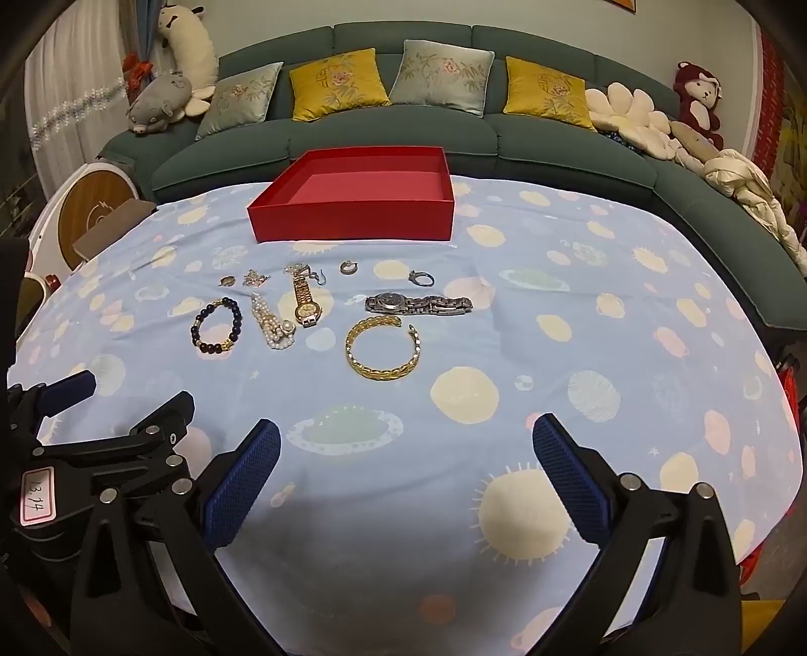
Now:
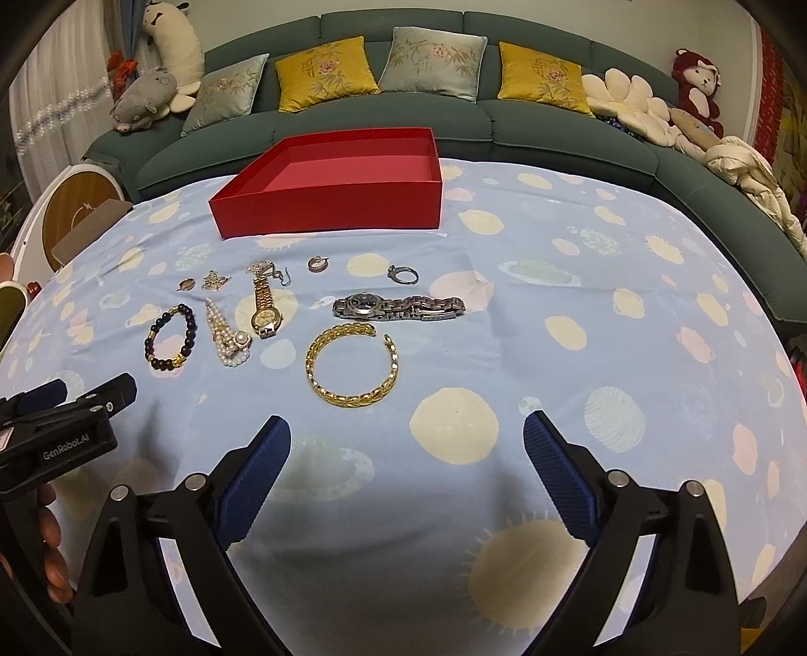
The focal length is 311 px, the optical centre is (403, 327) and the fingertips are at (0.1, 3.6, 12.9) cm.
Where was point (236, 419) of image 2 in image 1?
[284, 391]
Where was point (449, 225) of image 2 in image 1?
[458, 238]
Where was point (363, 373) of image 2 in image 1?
[392, 354]
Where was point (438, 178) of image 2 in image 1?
[449, 197]
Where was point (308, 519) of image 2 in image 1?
[350, 467]
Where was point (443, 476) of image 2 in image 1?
[456, 432]
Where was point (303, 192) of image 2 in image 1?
[333, 205]
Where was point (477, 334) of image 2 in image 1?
[482, 327]
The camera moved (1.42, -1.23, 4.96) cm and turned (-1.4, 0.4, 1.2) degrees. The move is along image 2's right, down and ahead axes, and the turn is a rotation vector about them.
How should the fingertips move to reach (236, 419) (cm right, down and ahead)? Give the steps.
Match in image 1: (284, 391)
Lens distortion: too large to triangulate
Depth by eye ≈ 16.1 cm
Right of the camera ≈ -10.0 cm
Down from the camera ≈ 5.5 cm
From the fingertips = (right, down, depth) − fingertips = (-10.0, 5.5, 16.1) − (0.1, 3.6, 12.9) = (-10.1, 1.9, 3.2) cm
Would closing now pinch that exact spot? no
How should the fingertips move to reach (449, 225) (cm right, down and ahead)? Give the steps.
Match in image 1: (458, 238)
Lens distortion: small
Without the rotation = (458, 238) rotated by (1.4, -0.4, -1.2) degrees = (454, 229)
Shift in x = 454 − 449 = 5 px, too small to triangulate
Depth by eye ≈ 29.1 cm
Right of the camera ≈ 4.4 cm
Down from the camera ≈ -9.9 cm
From the fingertips = (right, down, depth) − fingertips = (4.4, -9.9, 29.1) − (0.1, 3.6, 12.9) = (4.3, -13.5, 16.2) cm
Would closing now pinch that exact spot? no
